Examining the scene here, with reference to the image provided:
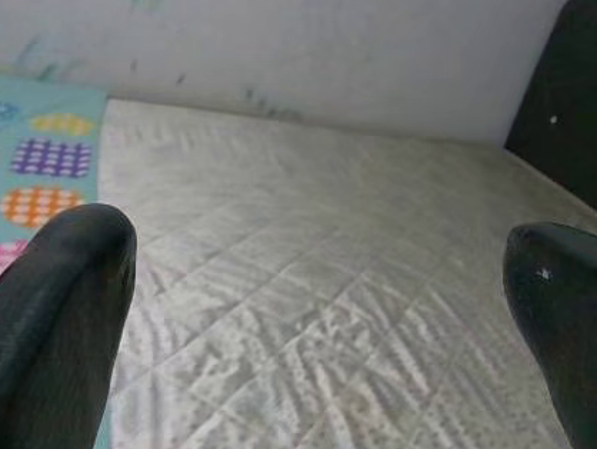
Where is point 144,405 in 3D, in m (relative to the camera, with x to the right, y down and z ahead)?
(-0.165, 0.194, 0.624)

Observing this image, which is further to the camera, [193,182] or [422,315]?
[193,182]

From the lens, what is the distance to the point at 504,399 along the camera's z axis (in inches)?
30.46

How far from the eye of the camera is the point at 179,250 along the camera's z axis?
2.927ft

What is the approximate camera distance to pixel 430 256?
1076 mm

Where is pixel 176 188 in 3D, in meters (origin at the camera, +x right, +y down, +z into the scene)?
(-0.226, -0.067, 1.065)

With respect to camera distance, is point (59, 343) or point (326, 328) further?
point (326, 328)

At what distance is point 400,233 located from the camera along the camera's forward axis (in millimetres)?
1124

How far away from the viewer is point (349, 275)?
947 millimetres

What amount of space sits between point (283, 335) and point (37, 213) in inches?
16.64

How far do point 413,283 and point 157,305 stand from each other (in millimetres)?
427

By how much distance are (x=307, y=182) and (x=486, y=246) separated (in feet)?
1.26

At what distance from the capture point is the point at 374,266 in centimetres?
98.9

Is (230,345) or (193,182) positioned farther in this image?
(193,182)

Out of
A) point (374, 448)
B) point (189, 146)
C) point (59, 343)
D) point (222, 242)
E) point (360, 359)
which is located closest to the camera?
point (59, 343)

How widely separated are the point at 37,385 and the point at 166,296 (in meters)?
0.74

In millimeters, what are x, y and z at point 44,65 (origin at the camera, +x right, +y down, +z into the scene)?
(-594, -372, 1328)

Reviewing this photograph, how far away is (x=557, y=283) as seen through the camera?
0.09m

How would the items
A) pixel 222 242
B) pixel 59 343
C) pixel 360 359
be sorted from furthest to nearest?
pixel 222 242
pixel 360 359
pixel 59 343

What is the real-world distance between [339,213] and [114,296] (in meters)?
1.05

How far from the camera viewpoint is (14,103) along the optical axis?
118.1cm

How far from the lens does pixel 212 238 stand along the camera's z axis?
37.33 inches

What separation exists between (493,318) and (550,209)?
2.041 ft
